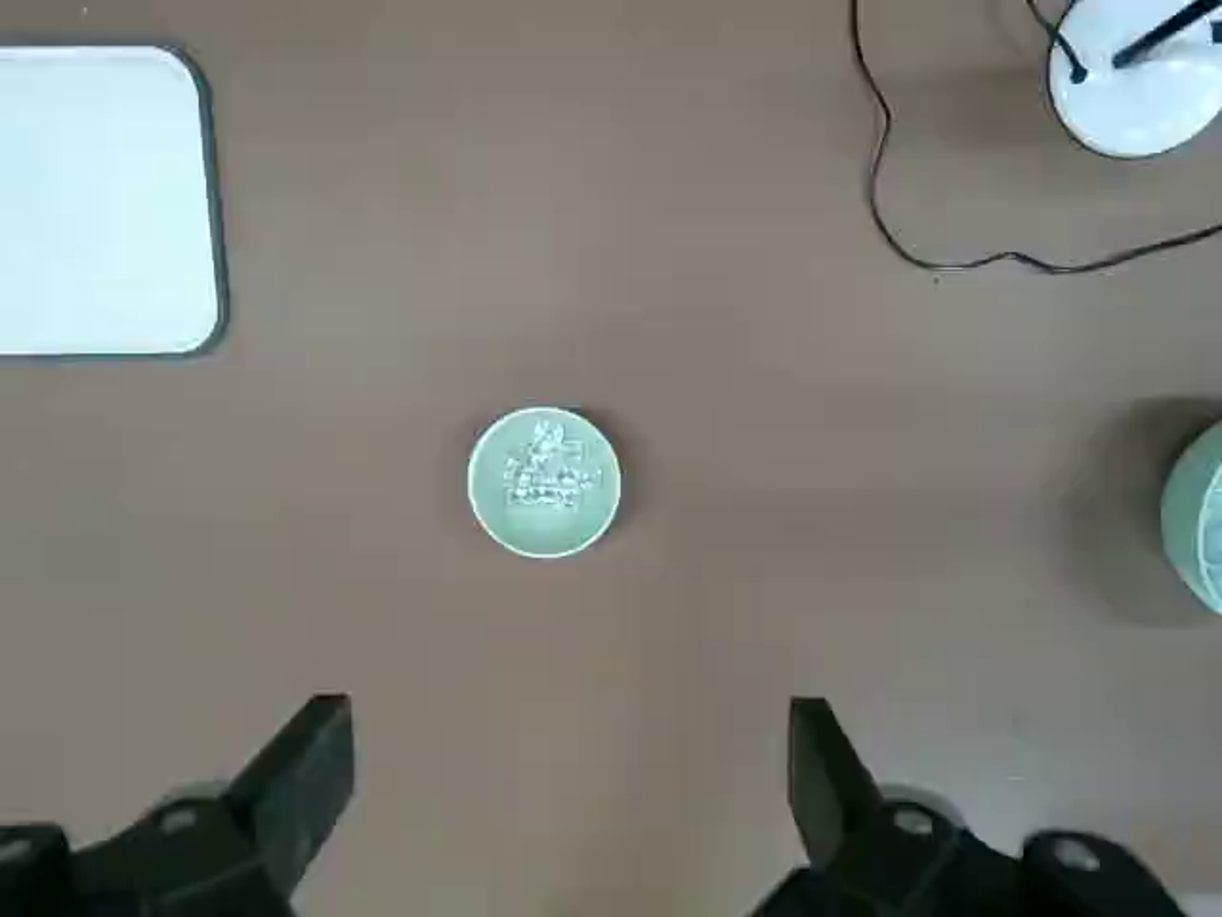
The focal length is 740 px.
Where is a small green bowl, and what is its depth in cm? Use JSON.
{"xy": [545, 476], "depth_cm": 62.3}
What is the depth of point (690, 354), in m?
0.615
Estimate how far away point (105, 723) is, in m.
0.683
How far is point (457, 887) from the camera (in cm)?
70.2
